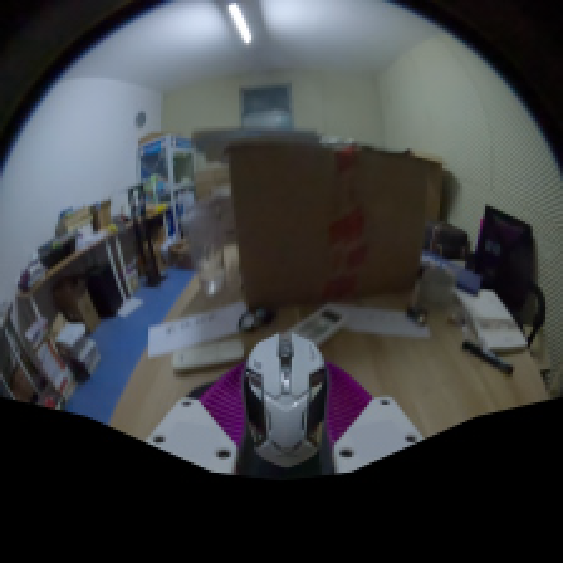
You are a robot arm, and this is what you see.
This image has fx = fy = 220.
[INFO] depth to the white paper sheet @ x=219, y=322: 411mm
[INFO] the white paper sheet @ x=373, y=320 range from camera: 389mm
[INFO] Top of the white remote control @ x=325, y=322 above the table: 18mm
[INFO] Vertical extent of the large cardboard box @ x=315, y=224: 301mm
